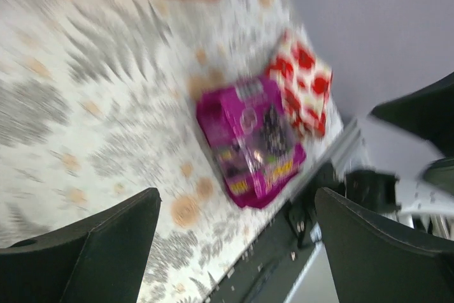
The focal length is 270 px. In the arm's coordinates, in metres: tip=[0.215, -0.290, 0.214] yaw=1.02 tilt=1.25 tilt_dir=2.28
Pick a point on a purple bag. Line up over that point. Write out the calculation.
Purple bag: at (257, 149)
Spot straight below the gripper: (111, 207)
Offset right in the image ≈ 0.156 m
Offset up in the image ≈ 0.082 m
Image right, in the arm's axes = (cos(yaw), sin(yaw)) = (cos(1.02), sin(1.02)) = (0.523, 0.852)
Image up, in the arm's axes = (-sin(yaw), cos(yaw)) = (-0.852, 0.523)
Move = offset right × image right + offset up × image up = 0.156 × (0.523, 0.852) + 0.082 × (-0.852, 0.523) = (0.012, 0.176) m
Goal = tip + move = (0.215, -0.290) + (0.012, 0.176) = (0.227, -0.114) m
Distance to move = √(0.012² + 0.176²) = 0.176 m
Already lined up (within 0.02 m)? 0.176 ≥ 0.02, so no
